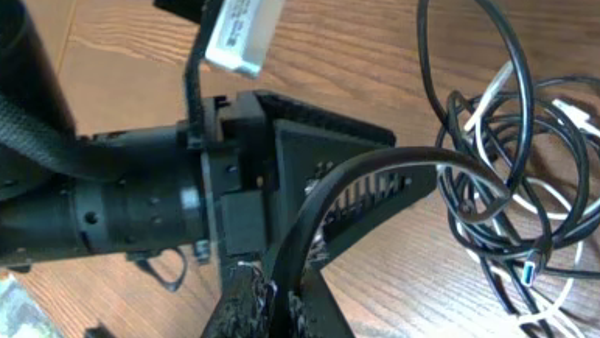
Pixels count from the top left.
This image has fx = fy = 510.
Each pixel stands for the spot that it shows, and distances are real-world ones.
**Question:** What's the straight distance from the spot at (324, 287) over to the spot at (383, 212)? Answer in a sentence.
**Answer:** My estimate is 5.7 inches.

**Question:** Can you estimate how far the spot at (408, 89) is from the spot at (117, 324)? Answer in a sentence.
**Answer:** The distance is about 20.2 inches.

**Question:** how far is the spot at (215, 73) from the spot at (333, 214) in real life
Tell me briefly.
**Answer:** About 17.3 inches apart.

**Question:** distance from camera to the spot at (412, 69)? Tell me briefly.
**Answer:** About 17.5 inches from the camera.

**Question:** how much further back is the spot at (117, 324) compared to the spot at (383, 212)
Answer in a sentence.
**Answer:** The spot at (117, 324) is 18.6 inches farther back.

